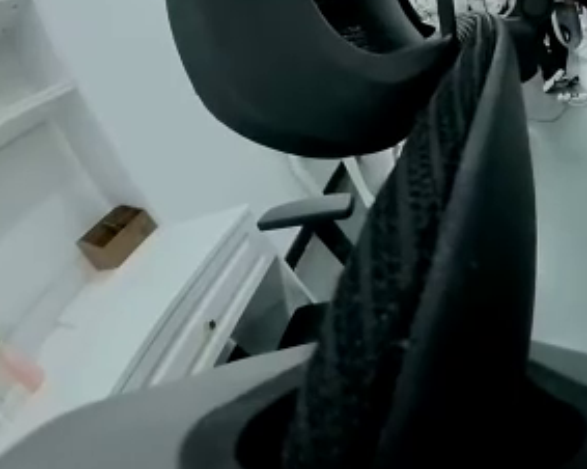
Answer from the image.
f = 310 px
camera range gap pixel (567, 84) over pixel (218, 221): 0.97 m
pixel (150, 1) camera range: 1.11 m
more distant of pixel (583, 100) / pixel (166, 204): pixel (583, 100)
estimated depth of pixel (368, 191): 1.98 m
